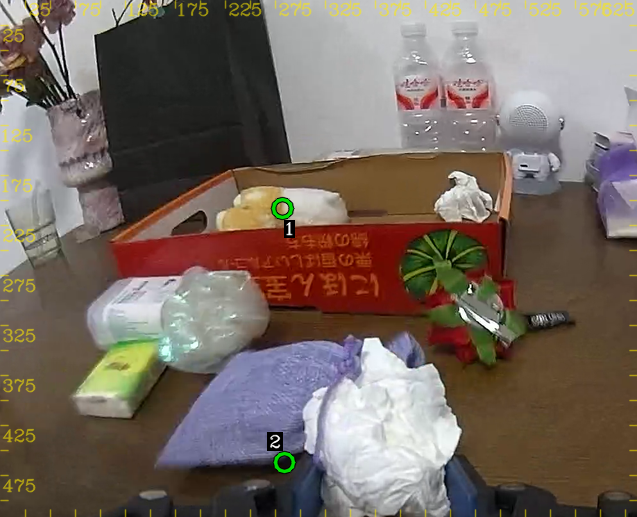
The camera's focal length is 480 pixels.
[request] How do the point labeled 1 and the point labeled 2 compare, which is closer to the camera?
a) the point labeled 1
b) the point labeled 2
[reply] b
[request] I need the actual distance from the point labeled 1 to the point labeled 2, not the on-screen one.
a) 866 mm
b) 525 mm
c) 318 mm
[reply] c
